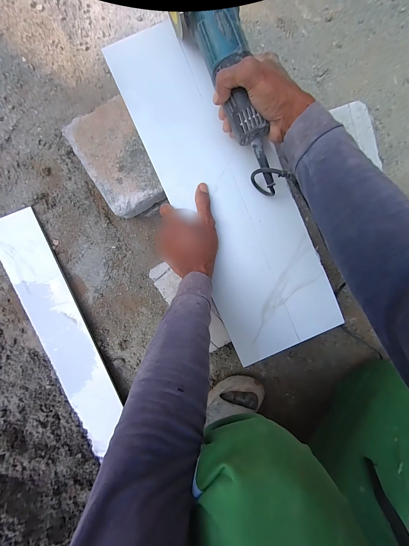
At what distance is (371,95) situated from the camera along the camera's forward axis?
51.8cm

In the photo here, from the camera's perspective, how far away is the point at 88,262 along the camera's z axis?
500mm

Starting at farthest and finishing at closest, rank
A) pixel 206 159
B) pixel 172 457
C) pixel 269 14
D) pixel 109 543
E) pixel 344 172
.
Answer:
pixel 269 14 → pixel 206 159 → pixel 344 172 → pixel 172 457 → pixel 109 543

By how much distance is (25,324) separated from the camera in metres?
0.512

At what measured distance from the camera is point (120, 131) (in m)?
0.413

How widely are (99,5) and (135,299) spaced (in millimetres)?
581

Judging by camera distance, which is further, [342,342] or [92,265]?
[342,342]

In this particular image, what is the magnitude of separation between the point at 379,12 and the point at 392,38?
5.8cm

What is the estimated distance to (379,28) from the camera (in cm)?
50.9

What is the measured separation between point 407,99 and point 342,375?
0.647 meters

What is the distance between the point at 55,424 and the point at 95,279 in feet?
1.017

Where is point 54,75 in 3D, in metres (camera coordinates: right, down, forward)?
(-0.293, -0.385, 0.466)

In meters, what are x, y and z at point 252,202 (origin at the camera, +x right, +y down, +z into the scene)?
(0.086, -0.126, 0.428)

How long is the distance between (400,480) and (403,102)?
2.469 feet

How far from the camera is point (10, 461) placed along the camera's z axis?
17.70 inches

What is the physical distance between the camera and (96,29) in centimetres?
46.7

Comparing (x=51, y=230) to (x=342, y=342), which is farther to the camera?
(x=342, y=342)

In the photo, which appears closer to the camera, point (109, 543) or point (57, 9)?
point (109, 543)

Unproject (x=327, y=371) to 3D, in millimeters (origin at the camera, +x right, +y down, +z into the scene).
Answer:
(299, 238, 579)

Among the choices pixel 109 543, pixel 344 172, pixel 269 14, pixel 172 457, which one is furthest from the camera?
pixel 269 14

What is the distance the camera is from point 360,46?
506 millimetres

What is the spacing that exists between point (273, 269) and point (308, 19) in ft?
1.726

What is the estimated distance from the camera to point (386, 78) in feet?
1.712
